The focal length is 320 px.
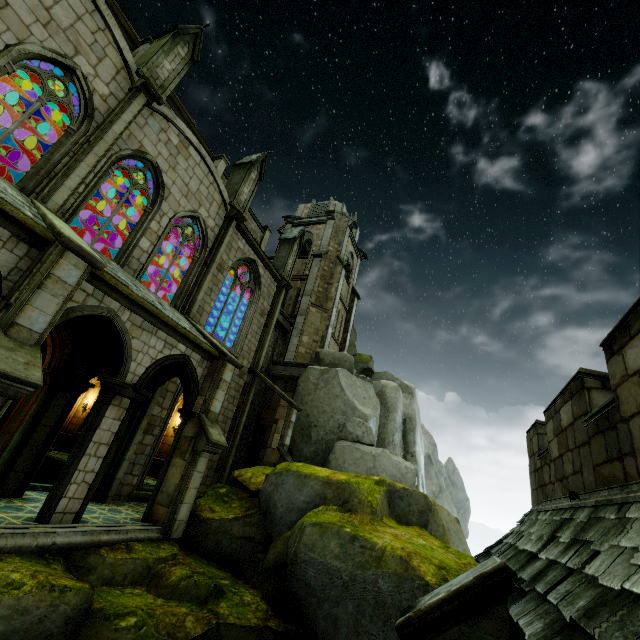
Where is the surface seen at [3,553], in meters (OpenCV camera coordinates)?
(-5.74, 4.24, 5.80)

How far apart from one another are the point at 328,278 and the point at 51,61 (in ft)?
60.9

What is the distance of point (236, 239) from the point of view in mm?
17156

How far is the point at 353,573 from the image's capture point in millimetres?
6840

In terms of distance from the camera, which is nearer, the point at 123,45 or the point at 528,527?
the point at 528,527

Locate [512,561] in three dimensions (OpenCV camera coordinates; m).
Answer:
(3.12, 3.91, 5.19)

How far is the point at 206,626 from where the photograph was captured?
6.18 metres

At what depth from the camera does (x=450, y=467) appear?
74125 millimetres

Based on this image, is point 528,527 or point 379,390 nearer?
point 528,527

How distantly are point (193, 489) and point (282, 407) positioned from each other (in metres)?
6.93

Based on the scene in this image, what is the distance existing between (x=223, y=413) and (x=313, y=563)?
10371 millimetres

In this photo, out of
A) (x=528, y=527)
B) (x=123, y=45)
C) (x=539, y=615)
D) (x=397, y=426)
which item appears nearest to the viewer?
(x=539, y=615)

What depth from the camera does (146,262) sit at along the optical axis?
12172 millimetres

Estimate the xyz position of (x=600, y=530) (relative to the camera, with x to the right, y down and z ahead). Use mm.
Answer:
(2974, 2232, 3393)

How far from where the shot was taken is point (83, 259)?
6969mm

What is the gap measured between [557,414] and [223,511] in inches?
396

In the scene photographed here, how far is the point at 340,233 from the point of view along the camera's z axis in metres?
27.5

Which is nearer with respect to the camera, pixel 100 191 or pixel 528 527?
pixel 528 527

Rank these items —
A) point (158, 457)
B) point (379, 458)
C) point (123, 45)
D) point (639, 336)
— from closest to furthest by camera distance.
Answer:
point (639, 336) → point (123, 45) → point (379, 458) → point (158, 457)

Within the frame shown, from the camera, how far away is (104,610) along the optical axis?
18.8ft

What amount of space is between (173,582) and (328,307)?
18.4m

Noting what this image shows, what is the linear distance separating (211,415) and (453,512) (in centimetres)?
6731

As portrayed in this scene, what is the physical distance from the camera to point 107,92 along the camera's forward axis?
1075cm
